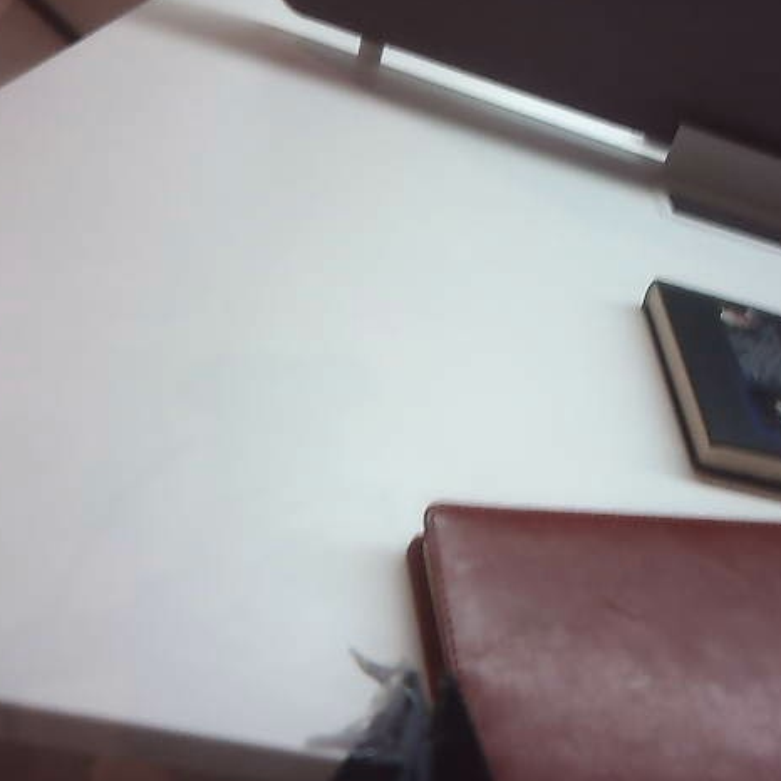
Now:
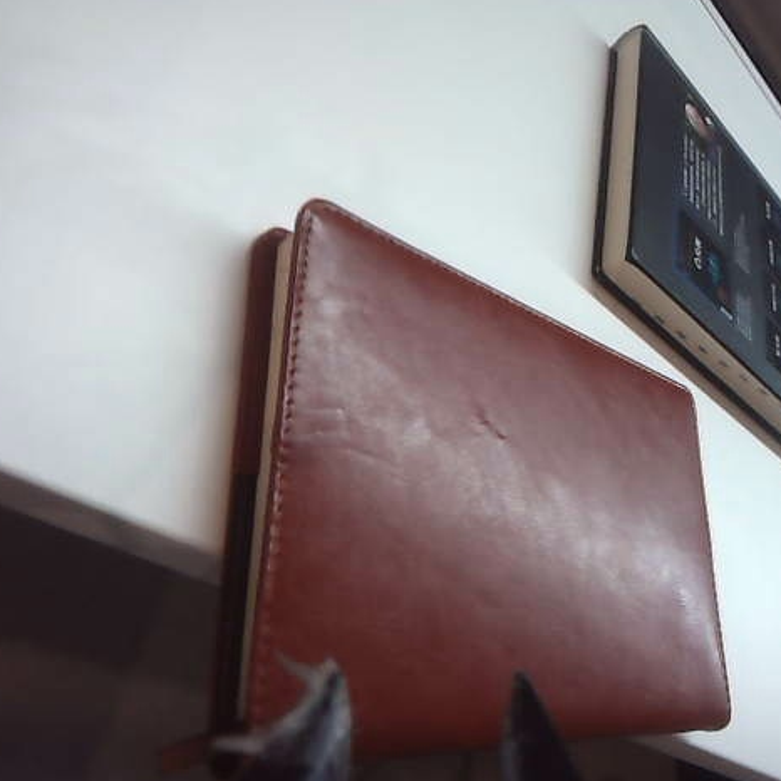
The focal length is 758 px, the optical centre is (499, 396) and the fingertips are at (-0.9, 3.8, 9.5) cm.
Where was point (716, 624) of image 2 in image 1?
out of view
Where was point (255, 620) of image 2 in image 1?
out of view
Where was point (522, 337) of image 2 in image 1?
[629, 538]
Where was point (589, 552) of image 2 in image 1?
[767, 693]
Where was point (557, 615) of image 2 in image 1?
[756, 759]
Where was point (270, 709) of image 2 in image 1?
out of view
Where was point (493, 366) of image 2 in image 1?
[610, 567]
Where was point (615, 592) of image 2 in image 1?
out of view
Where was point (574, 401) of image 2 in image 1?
[699, 570]
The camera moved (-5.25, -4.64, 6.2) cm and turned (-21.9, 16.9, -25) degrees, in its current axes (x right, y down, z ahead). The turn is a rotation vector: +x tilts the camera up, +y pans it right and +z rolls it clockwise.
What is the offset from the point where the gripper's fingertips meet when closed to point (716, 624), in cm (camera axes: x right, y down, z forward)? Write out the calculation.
Same point in image 1: out of view, so can't triangulate
Estimated depth ≈ 31.8 cm
Right of the camera = (x - centre x) · depth / focal length = (716 - 499) · 31.8 / 758 = 9.1 cm
Down from the camera = (y - centre y) · depth / focal length = (624 - 396) · 31.8 / 758 = 9.6 cm
From the fingertips = (right, down, depth) - fingertips = (9.1, 9.6, 31.8) - (-0.9, 3.8, 9.5) = (10.0, 5.8, 22.3) cm
Would the fingertips close on that exact spot? no
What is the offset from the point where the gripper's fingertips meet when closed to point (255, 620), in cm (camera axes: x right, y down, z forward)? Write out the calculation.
Same point in image 1: out of view, so can't triangulate
Estimated depth ≈ 17.3 cm
Right of the camera = (x - centre x) · depth / focal length = (255 - 499) · 17.3 / 758 = -5.6 cm
Down from the camera = (y - centre y) · depth / focal length = (620 - 396) · 17.3 / 758 = 5.1 cm
From the fingertips = (right, down, depth) - fingertips = (-5.6, 5.1, 17.3) - (-0.9, 3.8, 9.5) = (-4.7, 1.3, 7.8) cm
Would the fingertips close on that exact spot? no
